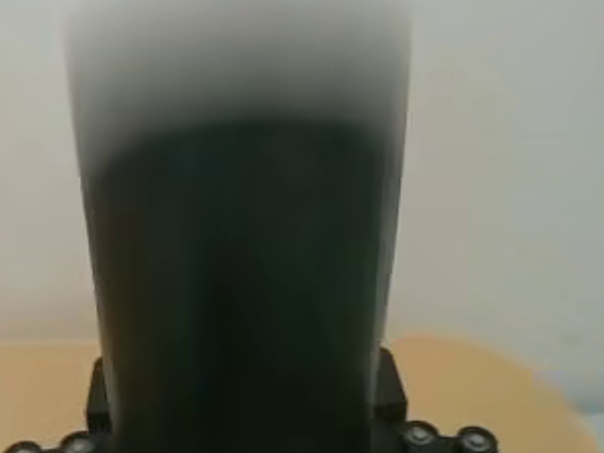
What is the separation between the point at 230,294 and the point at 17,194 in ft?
0.81

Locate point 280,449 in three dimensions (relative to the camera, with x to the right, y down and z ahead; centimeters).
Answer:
(-0.3, 3.4, 12.2)

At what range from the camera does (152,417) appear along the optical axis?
0.402 feet

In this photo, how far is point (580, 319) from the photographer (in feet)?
1.44

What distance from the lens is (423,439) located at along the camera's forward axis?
0.15 metres

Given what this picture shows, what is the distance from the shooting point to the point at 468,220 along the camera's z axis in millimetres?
384

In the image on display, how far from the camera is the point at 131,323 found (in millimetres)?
118

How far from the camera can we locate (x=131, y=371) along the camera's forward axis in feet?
0.40

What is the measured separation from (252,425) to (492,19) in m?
0.26

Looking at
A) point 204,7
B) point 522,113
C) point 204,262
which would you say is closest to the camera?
point 204,262

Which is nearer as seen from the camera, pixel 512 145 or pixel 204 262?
pixel 204 262

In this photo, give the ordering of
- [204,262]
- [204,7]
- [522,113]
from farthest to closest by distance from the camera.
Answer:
1. [522,113]
2. [204,7]
3. [204,262]

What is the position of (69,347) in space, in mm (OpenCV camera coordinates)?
(-93, 48, 309)

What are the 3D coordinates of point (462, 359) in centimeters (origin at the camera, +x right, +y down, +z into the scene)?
(6.4, 5.4, 33.4)

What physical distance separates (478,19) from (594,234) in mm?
136

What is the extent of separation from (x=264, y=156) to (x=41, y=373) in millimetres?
240

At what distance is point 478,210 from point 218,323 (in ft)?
0.94

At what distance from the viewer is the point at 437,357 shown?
0.33m

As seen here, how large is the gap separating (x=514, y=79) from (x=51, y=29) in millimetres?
196

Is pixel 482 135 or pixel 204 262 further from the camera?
pixel 482 135

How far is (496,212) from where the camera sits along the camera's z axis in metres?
0.39

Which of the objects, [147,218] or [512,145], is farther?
[512,145]

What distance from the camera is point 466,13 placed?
1.085ft
